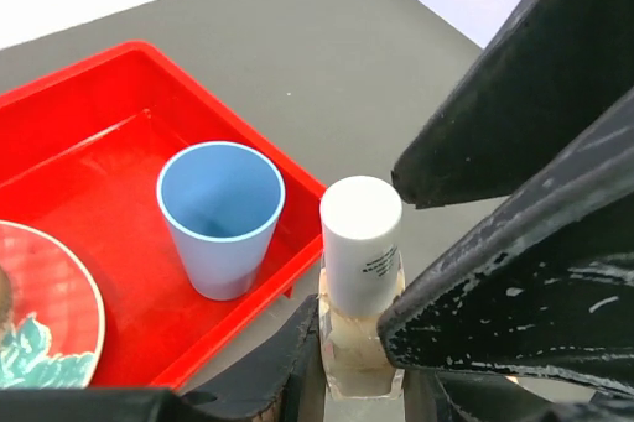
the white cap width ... 1.4 centimeters
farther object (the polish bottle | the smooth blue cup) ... the smooth blue cup
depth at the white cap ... 9.0 centimeters
